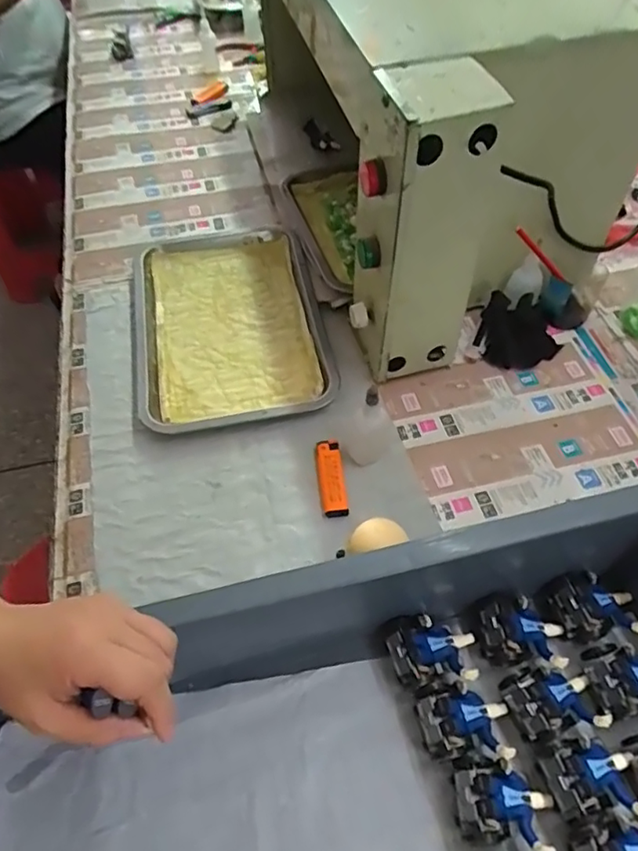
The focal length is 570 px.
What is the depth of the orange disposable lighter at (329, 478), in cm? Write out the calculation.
Endpoints: (325, 440), (336, 517)
Real span ≈ 7.6 cm
Apparent span = √((336 - 325)² + (517 - 440)²) = 78 px
Distance from the camera = focal length · real span / apparent span = 570 · 7.6 / 78 = 55.5 cm
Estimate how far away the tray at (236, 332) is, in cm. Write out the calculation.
Endpoints: (134, 361), (334, 361)
Real span ≈ 23.9 cm
Apparent span = 334 - 134 = 200 px
Distance from the camera = focal length · real span / apparent span = 570 · 23.9 / 200 = 68.1 cm
